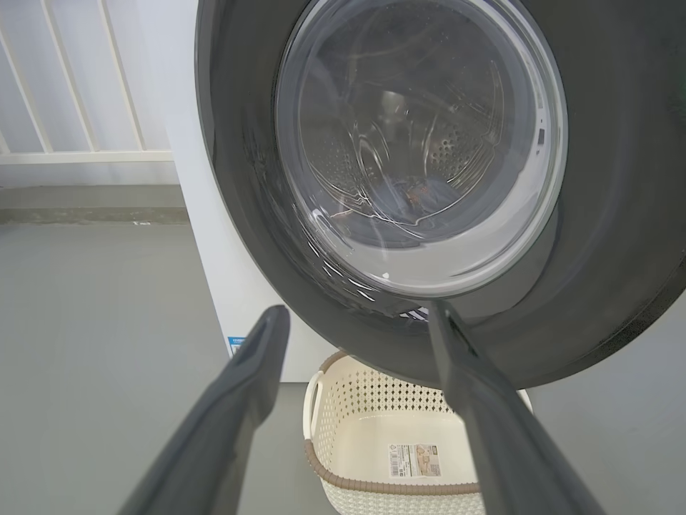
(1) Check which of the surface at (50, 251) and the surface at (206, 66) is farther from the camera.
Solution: The surface at (50, 251)
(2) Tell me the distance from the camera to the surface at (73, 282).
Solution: 993 millimetres
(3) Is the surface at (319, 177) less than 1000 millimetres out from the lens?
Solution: Yes
